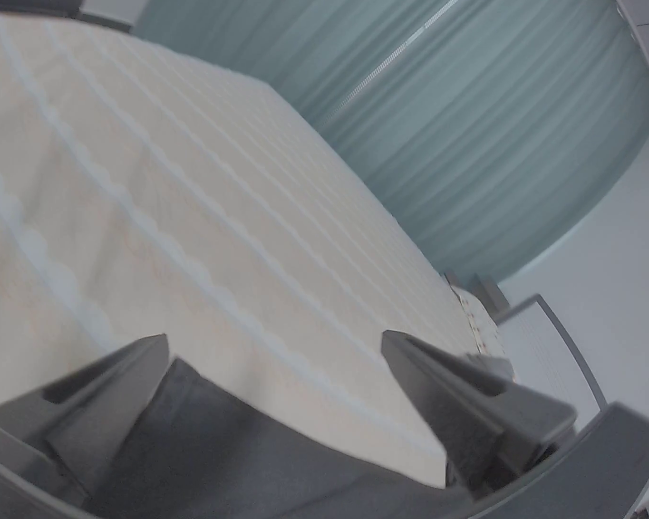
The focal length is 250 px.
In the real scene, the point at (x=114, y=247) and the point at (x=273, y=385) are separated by fifteen centimetres, point to point.
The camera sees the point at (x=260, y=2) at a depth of ninety-three centimetres.
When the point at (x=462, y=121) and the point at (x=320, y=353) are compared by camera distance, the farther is the point at (x=462, y=121).
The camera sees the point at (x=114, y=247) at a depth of twelve centimetres.
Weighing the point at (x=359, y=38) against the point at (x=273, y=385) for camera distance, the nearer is the point at (x=273, y=385).
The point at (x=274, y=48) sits one hundred eight centimetres from the camera.
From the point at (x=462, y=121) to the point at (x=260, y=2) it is one hundred thirty-seven centimetres.
